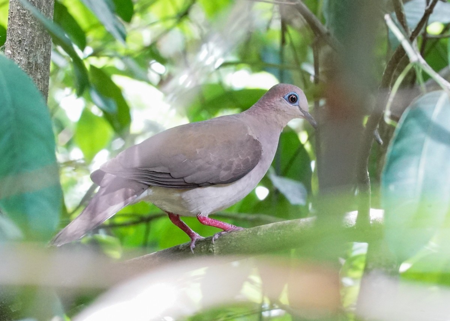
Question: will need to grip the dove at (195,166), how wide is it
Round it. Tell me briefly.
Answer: A grasp on the dove at (195,166) requires a jaw opening of about 11 cm.

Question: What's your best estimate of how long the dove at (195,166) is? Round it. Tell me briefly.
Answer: Taking its longest dimension, the dove at (195,166) measures about 27 cm.

